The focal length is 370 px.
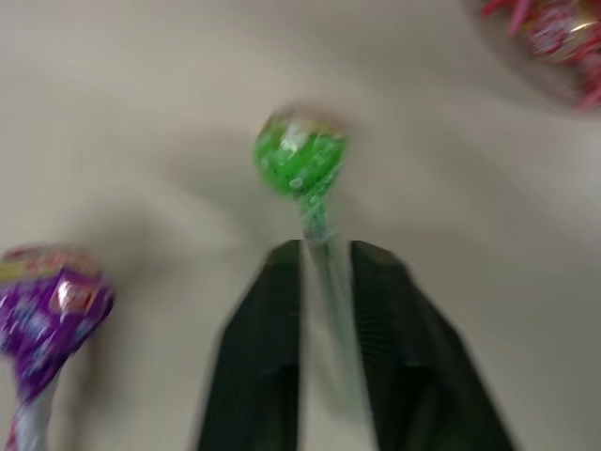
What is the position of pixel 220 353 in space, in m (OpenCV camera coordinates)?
(-0.014, 0.023, 0.066)

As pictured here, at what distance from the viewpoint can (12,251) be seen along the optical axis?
10.4 cm

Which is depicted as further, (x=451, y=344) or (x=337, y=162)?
(x=337, y=162)

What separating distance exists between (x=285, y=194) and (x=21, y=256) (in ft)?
0.25

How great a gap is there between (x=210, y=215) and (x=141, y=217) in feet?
0.07

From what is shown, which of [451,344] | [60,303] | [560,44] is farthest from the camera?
[560,44]

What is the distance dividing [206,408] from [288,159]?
0.216 feet

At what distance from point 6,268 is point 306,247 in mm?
82

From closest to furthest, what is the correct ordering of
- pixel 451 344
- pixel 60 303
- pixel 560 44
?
pixel 451 344, pixel 60 303, pixel 560 44

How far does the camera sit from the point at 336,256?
0.11 metres

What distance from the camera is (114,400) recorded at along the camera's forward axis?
0.330 ft

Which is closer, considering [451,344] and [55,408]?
[451,344]

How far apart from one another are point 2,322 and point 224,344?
6.7 cm

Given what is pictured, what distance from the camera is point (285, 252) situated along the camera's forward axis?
0.09 m

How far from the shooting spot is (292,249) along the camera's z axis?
90mm

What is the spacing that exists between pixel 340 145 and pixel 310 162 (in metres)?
0.01

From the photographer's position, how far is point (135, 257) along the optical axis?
0.365 feet

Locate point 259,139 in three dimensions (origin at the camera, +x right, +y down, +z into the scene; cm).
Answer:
(-1.2, -2.6, 11.0)

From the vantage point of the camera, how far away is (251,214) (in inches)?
4.56

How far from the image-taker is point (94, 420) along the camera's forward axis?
9.9cm

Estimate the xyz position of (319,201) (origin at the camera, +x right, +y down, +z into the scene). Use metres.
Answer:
(0.006, -0.008, 0.110)

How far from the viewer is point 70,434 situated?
9.8 centimetres
